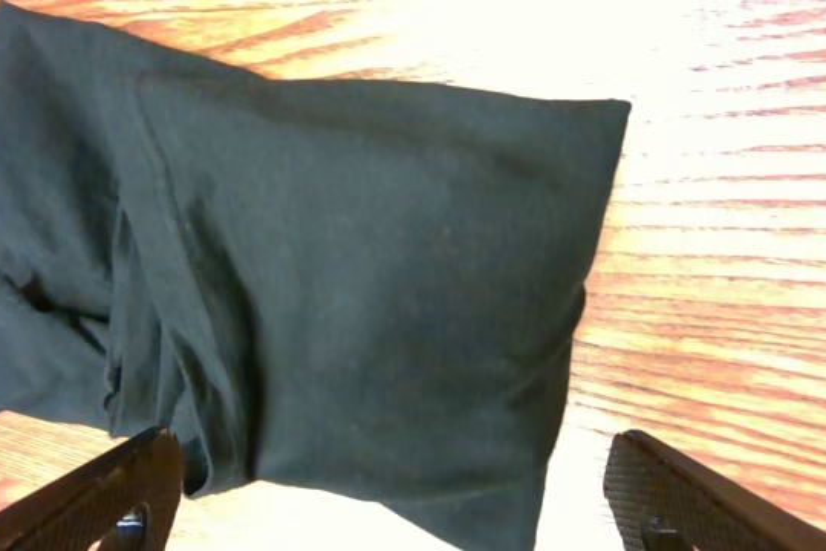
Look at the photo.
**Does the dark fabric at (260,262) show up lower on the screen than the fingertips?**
Nope.

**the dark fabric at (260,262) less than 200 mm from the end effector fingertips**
Yep.

